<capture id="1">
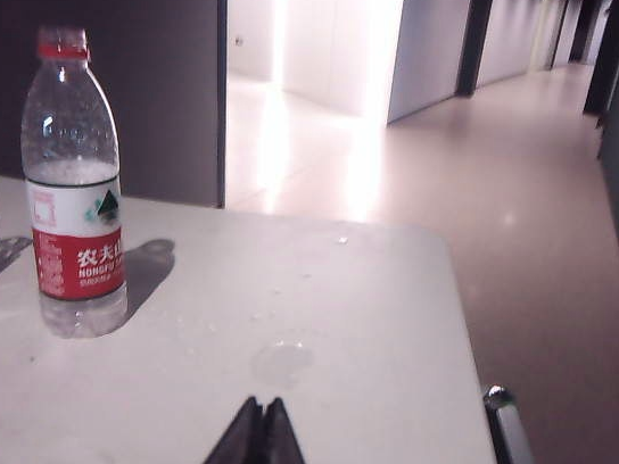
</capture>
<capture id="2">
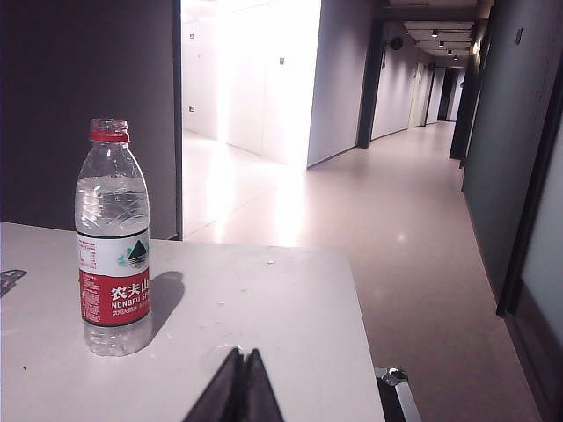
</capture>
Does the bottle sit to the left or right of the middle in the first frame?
left
